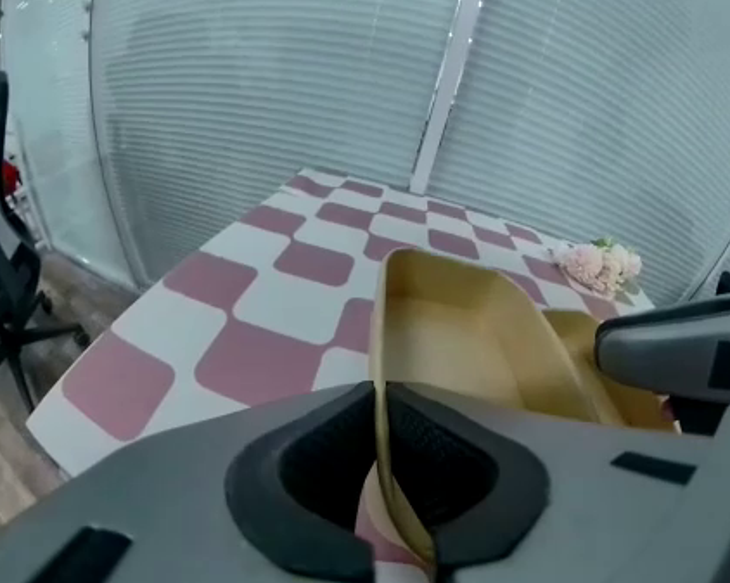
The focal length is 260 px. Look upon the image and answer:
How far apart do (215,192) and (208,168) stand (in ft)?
0.23

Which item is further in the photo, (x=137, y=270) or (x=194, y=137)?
(x=137, y=270)

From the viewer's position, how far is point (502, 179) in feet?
1.64

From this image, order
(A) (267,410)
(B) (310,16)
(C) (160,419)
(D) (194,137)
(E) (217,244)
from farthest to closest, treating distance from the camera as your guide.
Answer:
1. (D) (194,137)
2. (B) (310,16)
3. (E) (217,244)
4. (C) (160,419)
5. (A) (267,410)

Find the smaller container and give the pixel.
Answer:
(620, 393)

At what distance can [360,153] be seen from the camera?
516mm

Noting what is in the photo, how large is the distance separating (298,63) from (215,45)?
218 mm

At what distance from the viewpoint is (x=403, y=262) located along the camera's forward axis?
0.17 m

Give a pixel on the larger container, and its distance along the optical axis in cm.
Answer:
[473, 333], 18.0 cm

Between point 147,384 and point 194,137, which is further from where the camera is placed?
point 194,137

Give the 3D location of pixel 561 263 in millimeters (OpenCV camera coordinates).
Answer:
(345, -40, 390)

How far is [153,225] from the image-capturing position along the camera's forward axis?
0.76 metres

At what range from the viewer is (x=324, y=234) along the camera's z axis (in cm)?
33.8

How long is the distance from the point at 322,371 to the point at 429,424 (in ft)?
0.42

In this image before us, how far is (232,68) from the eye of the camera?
421mm

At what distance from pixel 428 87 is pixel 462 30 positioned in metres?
0.13

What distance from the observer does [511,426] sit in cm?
6.7

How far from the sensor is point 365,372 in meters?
0.20

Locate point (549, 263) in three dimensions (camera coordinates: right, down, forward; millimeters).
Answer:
(333, -42, 409)
